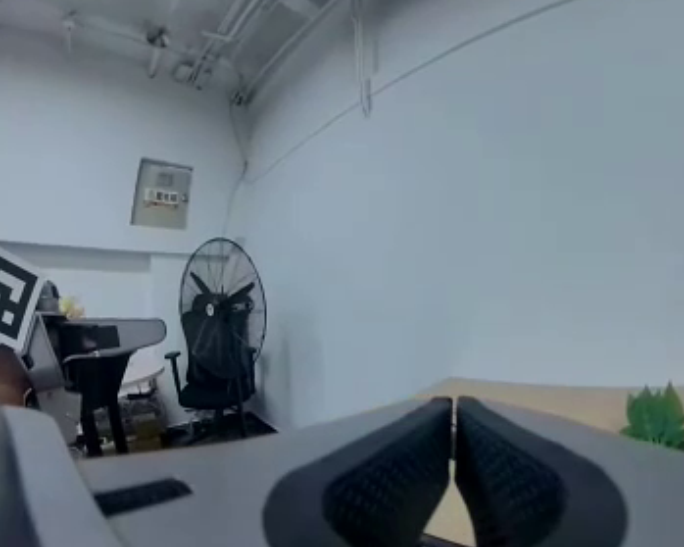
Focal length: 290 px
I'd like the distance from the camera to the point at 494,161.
Around 876 mm
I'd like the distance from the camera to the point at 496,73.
Around 856 mm
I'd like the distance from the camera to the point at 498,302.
Around 869 mm
